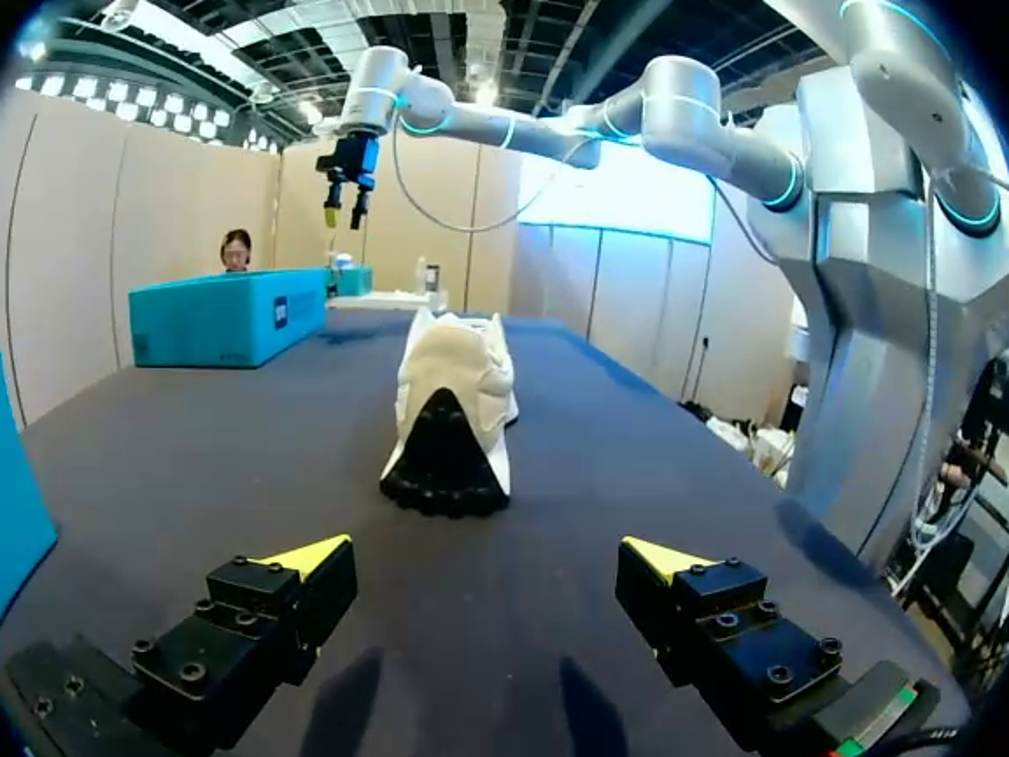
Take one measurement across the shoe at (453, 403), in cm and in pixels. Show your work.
Real size ≈ 12.5 cm
Edge pixels: (442, 513), (463, 319)
Size in the image = √((463 − 442)² + (513 − 319)²) = 195 px
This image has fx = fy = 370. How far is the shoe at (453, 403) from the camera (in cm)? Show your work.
Distance from the camera = focal length × real size ÷ size in the image = 370 × 12.5 ÷ 195 = 23.7 cm
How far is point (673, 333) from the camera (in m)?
2.280
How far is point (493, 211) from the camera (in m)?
2.074
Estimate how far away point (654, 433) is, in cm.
40.5
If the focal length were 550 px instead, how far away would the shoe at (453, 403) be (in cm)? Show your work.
Distance from the camera = focal length × real size ÷ size in the image = 550 × 12.5 ÷ 195 = 35.3 cm
